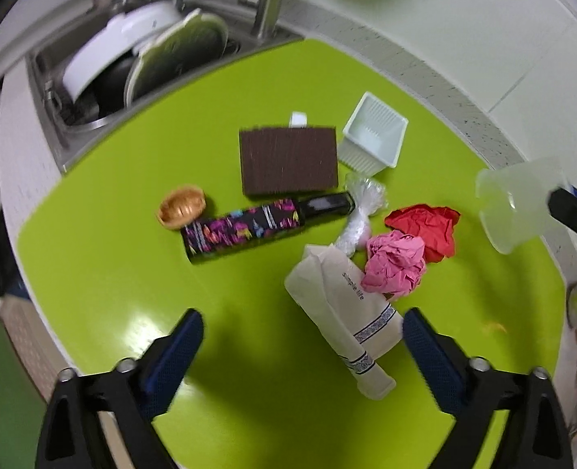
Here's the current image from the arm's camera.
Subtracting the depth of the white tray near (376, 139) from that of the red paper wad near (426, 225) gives -6.9 cm.
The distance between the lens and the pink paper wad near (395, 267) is 16.1 cm.
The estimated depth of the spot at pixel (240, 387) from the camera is 13.8 cm.
